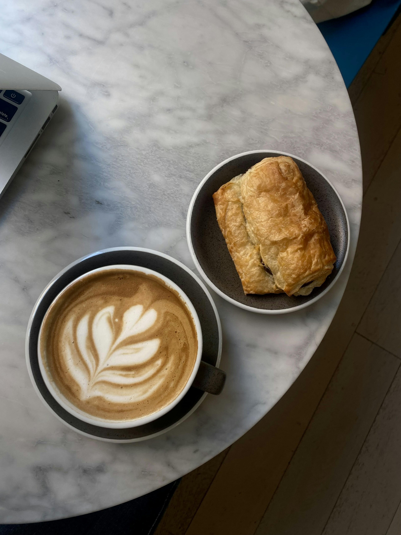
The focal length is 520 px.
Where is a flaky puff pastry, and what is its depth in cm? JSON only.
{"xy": [275, 229], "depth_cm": 38.8}
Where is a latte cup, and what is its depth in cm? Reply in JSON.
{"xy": [196, 376], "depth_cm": 36.8}
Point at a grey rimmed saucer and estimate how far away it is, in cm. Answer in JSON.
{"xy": [169, 273], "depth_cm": 39.5}
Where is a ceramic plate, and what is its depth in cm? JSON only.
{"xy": [217, 246], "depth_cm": 41.2}
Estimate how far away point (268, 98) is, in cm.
42.3
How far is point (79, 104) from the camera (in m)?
0.424
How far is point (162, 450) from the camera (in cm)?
39.5
